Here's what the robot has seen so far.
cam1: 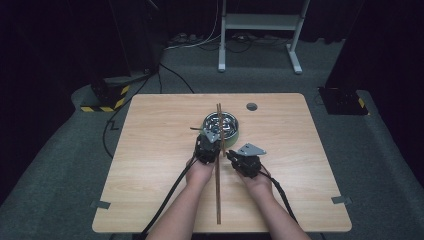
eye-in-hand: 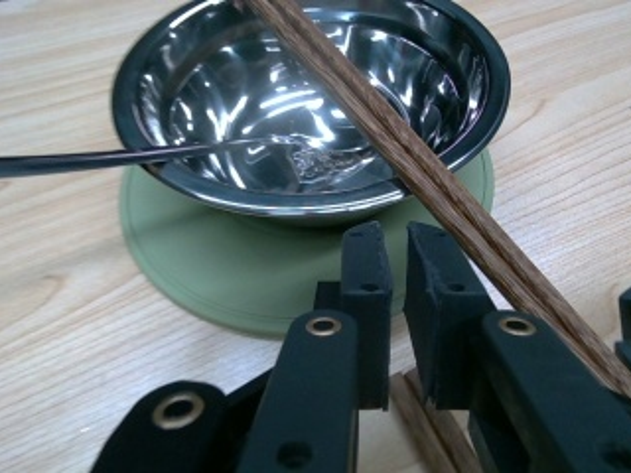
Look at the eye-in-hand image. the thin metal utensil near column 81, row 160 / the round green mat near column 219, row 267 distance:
0.064m
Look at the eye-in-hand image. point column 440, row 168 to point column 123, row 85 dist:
0.113m
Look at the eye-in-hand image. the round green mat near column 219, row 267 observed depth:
0.164m
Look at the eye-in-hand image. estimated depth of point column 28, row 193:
0.199m
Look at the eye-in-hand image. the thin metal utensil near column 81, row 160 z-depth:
0.112m
